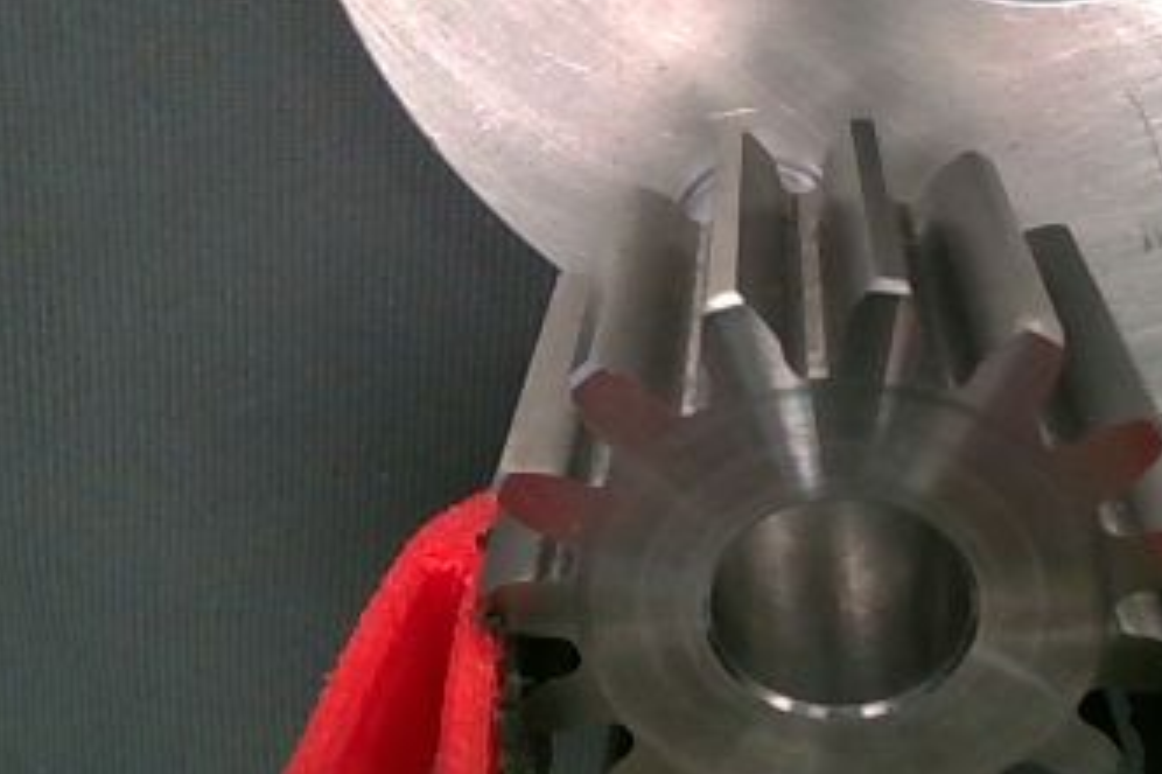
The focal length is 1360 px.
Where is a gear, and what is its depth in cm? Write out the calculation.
Location: (848, 499)
Edges: (569, 640), (1124, 357)
Apparent size = √((1124 − 569)² + (640 − 357)²) = 623 px
Physical size ≈ 3.6 cm
Distance from the camera = focal length × physical size ÷ apparent size = 1360 × 3.6 ÷ 623 = 7.9 cm
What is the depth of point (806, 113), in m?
0.126
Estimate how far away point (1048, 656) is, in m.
0.078
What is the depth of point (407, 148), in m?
0.135
